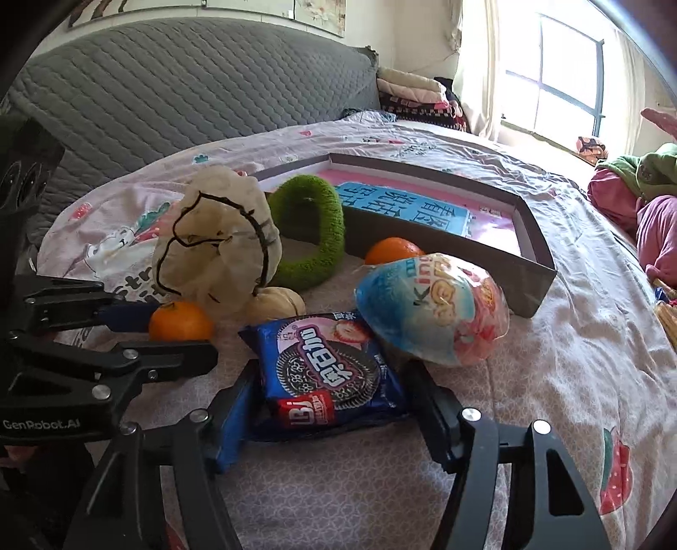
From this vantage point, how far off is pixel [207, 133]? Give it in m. 0.648 m
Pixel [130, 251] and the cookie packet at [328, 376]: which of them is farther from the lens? pixel [130, 251]
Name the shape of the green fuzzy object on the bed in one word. Ring
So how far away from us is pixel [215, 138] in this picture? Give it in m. 0.681 m
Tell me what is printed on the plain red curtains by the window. The curtains are white, not red.
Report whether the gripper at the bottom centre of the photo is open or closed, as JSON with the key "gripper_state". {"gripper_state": "open"}
